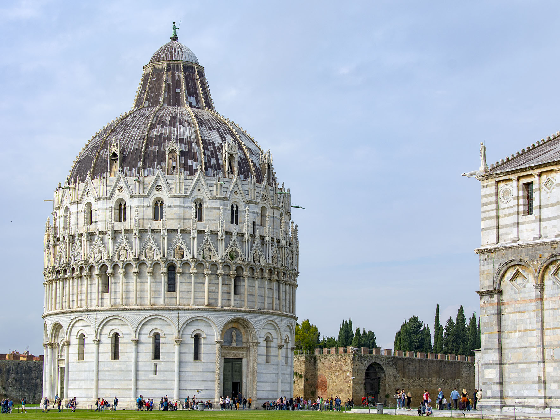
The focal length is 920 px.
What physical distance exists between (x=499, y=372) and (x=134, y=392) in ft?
110

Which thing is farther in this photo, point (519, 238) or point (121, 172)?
point (121, 172)

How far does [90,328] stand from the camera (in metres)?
71.2

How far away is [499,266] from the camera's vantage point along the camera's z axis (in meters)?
44.5

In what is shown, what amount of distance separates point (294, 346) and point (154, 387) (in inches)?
536

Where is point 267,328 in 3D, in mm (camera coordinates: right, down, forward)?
(-1017, 9520, 73687)

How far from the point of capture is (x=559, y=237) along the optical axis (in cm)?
4232

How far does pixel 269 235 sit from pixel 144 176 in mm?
11163

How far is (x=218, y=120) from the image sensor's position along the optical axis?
79.1 meters

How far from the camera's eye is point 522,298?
4350 centimetres

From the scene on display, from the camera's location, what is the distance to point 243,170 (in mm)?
75499

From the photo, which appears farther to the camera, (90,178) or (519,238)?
(90,178)

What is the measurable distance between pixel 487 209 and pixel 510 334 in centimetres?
622

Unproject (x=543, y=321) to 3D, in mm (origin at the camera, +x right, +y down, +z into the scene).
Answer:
(12232, 5184, 42629)

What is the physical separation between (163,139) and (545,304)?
130ft

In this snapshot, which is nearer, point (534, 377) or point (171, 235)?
point (534, 377)

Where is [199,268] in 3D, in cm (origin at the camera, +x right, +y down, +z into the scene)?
(-618, 450, 7056)

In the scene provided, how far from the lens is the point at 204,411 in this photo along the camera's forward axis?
195 ft

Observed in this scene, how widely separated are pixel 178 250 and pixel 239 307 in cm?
658

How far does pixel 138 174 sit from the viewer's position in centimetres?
7243

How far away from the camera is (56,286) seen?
75306mm
